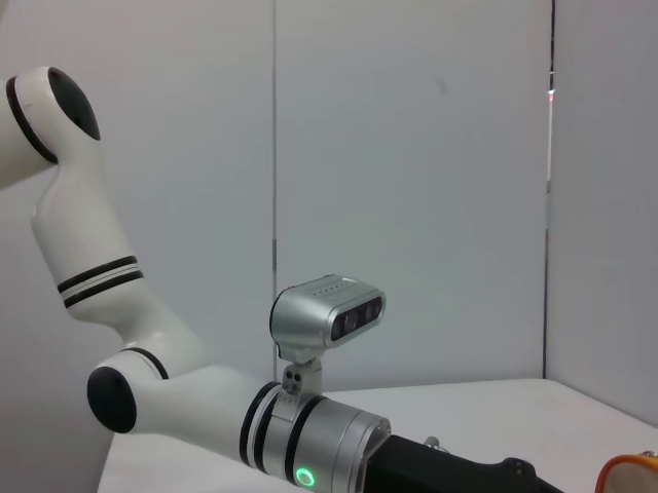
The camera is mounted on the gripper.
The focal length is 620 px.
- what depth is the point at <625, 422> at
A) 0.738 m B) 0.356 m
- A
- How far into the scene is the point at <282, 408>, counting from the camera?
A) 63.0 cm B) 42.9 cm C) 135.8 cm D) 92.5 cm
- B
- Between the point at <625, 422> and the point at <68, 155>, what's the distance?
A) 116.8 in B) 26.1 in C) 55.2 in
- B
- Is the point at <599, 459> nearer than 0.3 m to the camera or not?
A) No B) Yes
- A
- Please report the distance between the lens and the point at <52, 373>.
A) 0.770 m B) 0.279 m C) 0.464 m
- A
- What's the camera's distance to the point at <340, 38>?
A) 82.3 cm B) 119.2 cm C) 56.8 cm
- A
